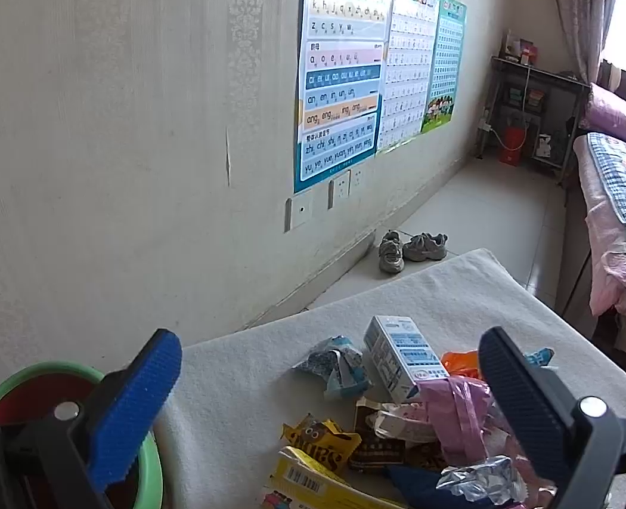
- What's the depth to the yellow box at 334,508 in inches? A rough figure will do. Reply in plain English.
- The yellow box at 334,508 appears at a camera distance of 10 in.
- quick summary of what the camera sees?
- A gripper over a cloth-covered surface with a pile of wrappers and packaging, in a room with wall charts, shoes on the floor and a bed at the right.
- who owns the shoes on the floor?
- Can't tell who owns them from a photo.
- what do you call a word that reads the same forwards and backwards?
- a palindrome
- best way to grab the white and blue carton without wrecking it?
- grip opposite sides, squeeze lightly
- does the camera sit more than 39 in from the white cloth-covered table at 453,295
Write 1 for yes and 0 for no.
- 0
